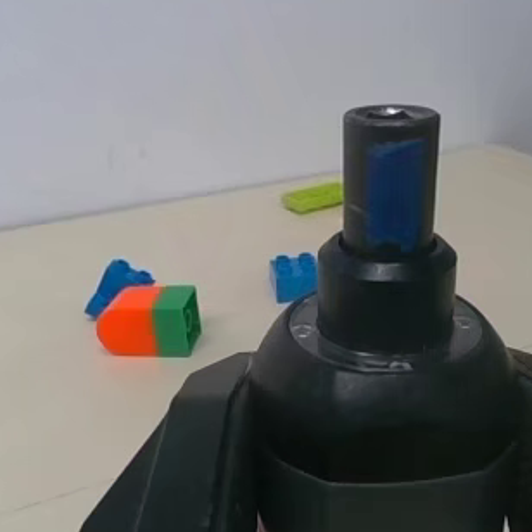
Prompt: How broad is the orange-and-green brick at 151,320, in m?
Response: about 0.06 metres

Prompt: At what distance from the camera does the orange-and-green brick at 151,320 appear, in m?
Response: about 0.37 metres

